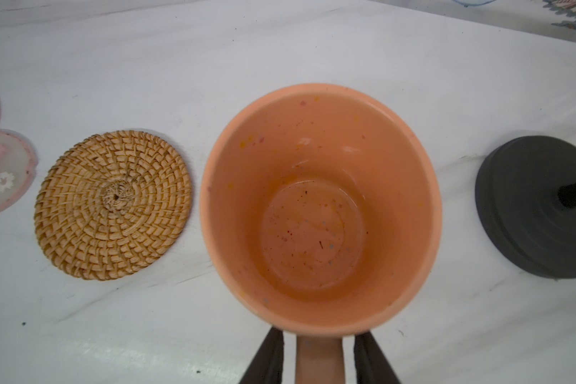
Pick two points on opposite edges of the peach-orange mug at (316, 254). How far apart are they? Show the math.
Actual size ≈ 8.0 cm
Endpoints: (235, 295), (439, 194)
Size in the image = √((439 - 235)² + (295 - 194)²) = 228 px
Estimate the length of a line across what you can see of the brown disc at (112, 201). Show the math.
Actual size ≈ 10.6 cm
Endpoints: (112, 132), (112, 278)
Size in the image = 278 - 132 = 146 px
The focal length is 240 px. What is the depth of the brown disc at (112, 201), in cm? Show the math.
Distance = focal length · actual size / size in the image = 240 · 10.6 / 146 = 17.4 cm
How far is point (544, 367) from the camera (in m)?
0.176
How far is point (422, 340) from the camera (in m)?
0.174
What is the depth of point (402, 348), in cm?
17.2
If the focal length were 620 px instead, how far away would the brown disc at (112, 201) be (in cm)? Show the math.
Distance = focal length · actual size / size in the image = 620 · 10.6 / 146 = 45.0 cm
